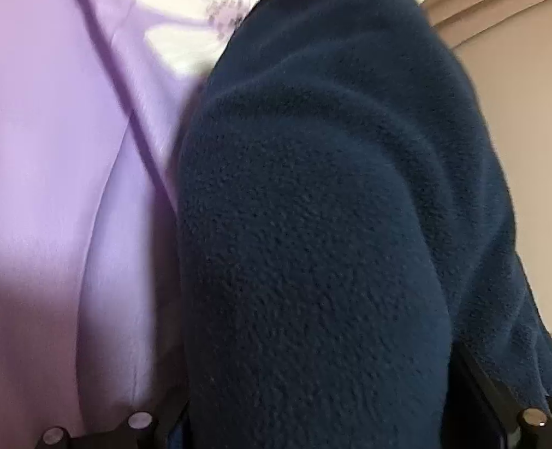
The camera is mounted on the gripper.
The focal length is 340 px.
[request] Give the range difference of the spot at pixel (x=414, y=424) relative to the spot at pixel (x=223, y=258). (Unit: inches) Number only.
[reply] -0.8
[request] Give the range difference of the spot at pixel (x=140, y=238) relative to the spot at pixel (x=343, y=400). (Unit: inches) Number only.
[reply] 2.2
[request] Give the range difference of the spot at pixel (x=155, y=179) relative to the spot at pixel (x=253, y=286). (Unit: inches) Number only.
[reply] 2.1
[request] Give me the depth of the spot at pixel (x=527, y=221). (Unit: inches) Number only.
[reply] 33.0
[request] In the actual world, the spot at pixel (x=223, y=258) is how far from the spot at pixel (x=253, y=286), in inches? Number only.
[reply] 0.5
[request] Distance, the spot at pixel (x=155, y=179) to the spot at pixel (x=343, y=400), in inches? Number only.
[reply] 4.3
